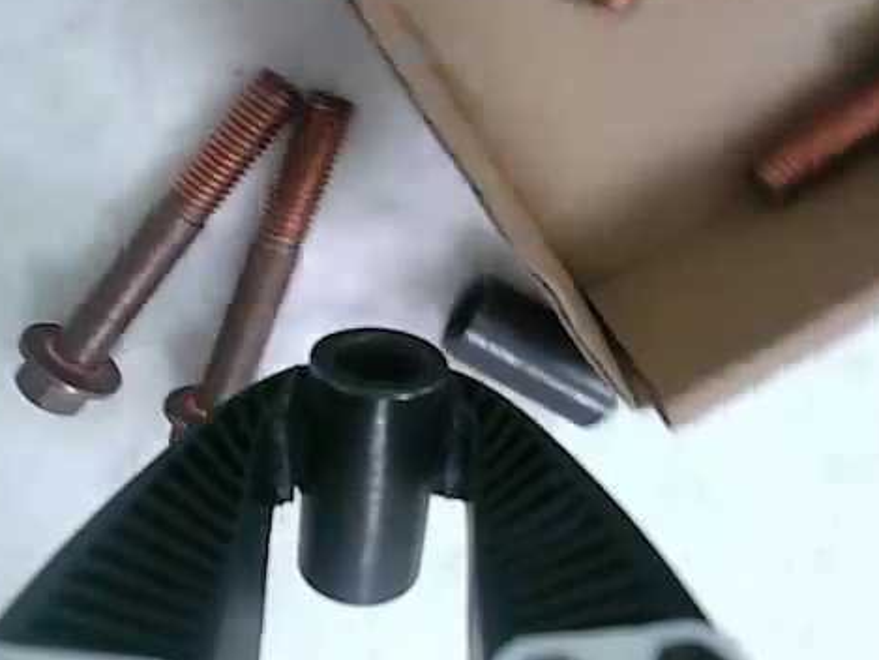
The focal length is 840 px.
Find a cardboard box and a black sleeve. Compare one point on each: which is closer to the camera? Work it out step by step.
Cardboard box: at (544, 137), depth ≈ 16.0 cm
Black sleeve: at (373, 490), depth ≈ 11.8 cm
Depths: 11.8 < 16.0
Answer: black sleeve
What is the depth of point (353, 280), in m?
0.171
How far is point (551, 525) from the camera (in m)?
0.098
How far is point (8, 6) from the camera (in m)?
0.150
